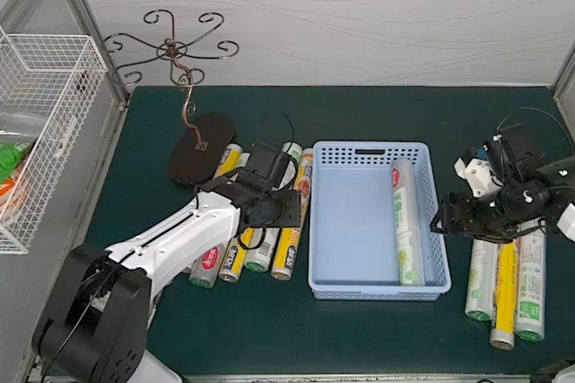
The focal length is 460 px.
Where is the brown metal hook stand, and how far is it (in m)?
(174, 52), 0.858 m
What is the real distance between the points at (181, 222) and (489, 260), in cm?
61.1
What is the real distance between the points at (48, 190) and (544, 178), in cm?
65.9
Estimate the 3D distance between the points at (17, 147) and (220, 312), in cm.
47.5
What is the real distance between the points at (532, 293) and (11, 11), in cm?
106.2
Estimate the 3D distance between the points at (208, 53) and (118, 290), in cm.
51.6
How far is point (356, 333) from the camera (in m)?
0.86
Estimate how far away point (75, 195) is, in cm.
107.0
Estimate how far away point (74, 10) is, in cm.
102.7
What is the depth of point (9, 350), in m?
0.82
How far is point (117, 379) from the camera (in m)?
0.45
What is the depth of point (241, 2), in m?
1.07
